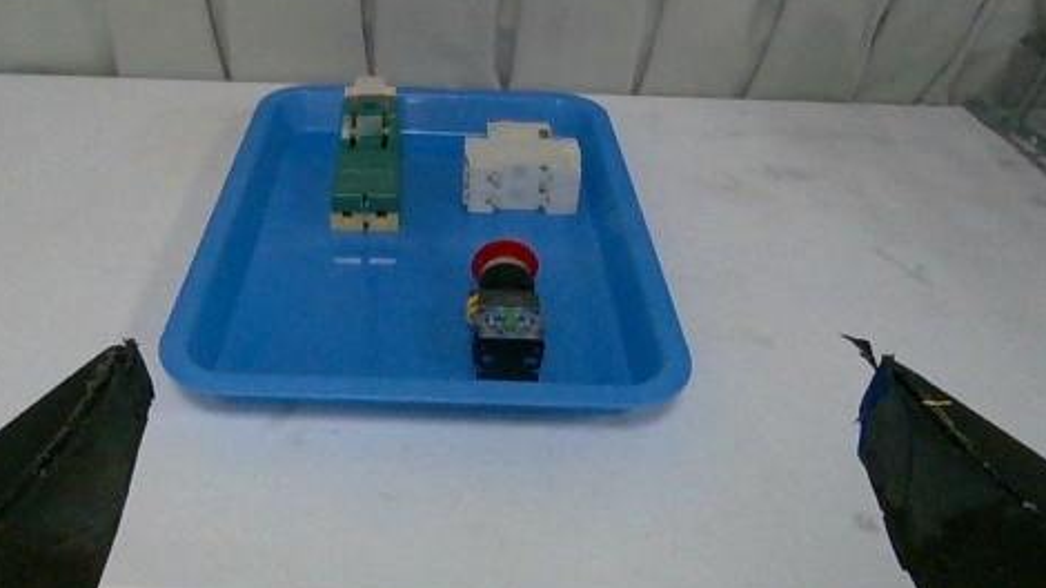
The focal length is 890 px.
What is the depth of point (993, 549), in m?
0.08
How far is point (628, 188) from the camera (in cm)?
56.6
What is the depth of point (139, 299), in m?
0.51
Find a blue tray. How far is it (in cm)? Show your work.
Location: (297, 310)
Opposite edges: (202, 241), (655, 254)
Size in the image = sqrt((655 - 202)^2 + (254 - 241)^2) = 453 px
Actual size ≈ 25.8 cm
Distance from the camera = focal length * actual size / size in the image = 890 * 25.8 / 453 = 50.7 cm
